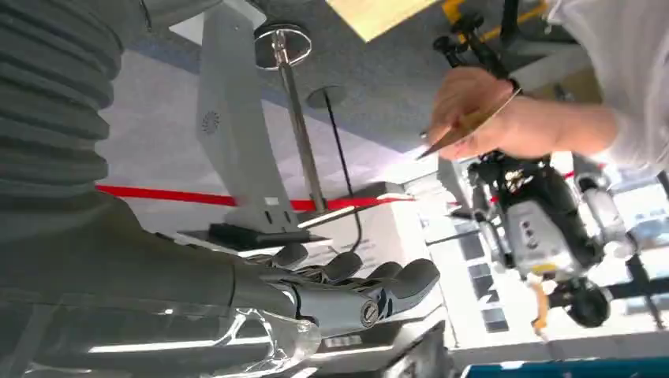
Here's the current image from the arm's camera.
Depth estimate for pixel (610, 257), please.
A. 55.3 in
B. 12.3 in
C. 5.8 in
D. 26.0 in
A
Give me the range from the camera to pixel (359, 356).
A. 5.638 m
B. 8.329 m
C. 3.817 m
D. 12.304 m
A
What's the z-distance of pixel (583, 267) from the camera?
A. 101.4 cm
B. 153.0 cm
B
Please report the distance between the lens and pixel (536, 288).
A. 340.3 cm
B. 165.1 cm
B
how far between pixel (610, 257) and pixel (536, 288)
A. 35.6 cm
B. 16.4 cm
A
